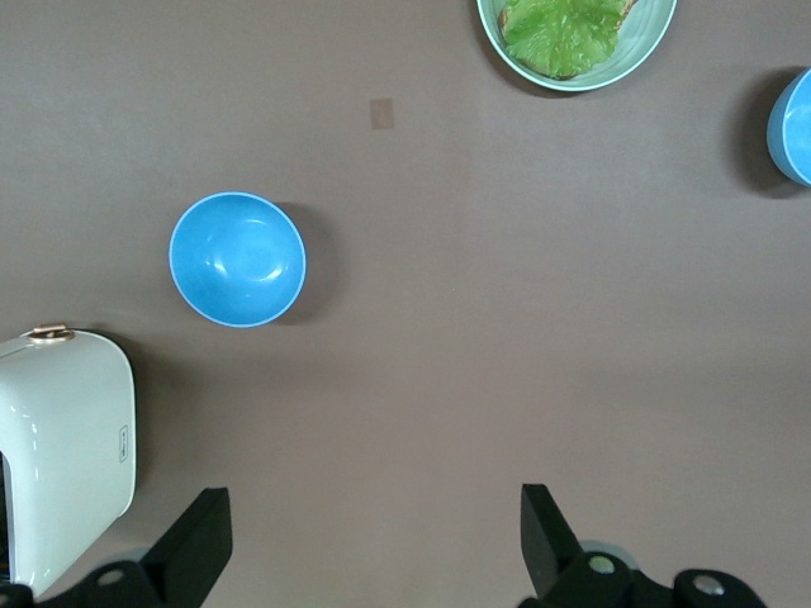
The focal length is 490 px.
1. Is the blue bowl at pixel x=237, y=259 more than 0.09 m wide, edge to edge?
yes
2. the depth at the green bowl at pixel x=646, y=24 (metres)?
0.486 m
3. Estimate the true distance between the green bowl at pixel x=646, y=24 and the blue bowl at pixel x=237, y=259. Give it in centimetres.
48.2 cm
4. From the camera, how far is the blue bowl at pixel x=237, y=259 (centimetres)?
52.7 cm
